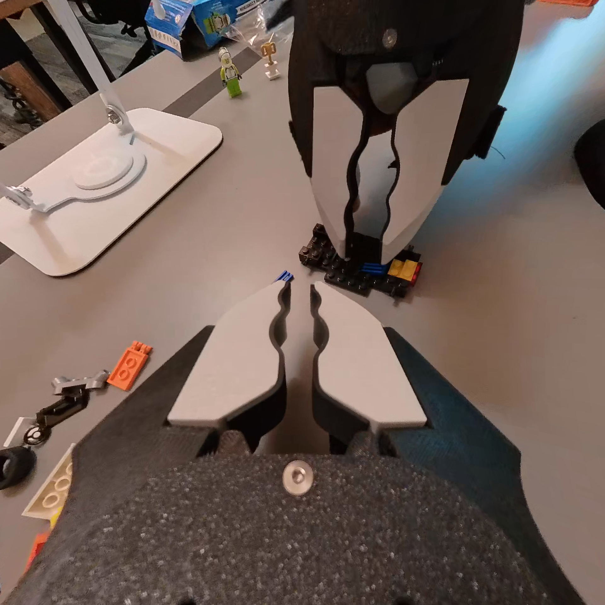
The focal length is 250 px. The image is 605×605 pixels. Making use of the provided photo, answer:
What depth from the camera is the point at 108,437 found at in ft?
0.19

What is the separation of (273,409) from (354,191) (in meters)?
0.13

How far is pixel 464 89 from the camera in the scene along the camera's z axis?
10.7 cm

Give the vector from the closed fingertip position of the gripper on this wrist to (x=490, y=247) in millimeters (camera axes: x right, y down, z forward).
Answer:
(138, -31, 40)

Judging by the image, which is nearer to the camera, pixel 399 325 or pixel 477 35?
pixel 477 35

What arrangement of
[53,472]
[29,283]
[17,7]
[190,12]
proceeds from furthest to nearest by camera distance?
[17,7] > [190,12] > [29,283] > [53,472]

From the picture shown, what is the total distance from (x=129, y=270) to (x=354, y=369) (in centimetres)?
21.4

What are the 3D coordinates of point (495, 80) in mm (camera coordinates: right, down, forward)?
(78, -89, 102)

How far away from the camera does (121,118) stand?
0.29m

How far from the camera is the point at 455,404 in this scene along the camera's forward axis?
6.8 centimetres

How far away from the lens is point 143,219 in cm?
23.9

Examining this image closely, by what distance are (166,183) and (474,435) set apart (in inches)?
11.95

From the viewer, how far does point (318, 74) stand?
12.2 centimetres

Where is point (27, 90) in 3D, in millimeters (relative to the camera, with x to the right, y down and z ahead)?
(-1738, -1342, 1605)

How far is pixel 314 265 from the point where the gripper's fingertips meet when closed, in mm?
50

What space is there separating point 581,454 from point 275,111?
0.39 meters

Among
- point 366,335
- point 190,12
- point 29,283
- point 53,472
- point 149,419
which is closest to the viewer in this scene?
point 149,419

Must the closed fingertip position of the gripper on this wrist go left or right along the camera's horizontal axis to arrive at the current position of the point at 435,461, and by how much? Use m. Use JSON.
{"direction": "right", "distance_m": 0.031}

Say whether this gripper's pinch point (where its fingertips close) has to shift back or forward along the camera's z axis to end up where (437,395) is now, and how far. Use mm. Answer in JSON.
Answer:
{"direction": "back", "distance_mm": 73}

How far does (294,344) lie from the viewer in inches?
6.61

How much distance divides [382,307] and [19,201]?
333mm

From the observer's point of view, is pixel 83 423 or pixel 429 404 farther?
pixel 83 423

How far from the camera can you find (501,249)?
18.2 centimetres

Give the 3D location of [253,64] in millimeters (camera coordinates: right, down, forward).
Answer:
(-70, -340, 363)

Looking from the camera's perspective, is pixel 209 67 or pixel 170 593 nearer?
pixel 170 593

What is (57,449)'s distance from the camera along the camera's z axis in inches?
6.03

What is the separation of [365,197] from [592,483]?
8.67 inches
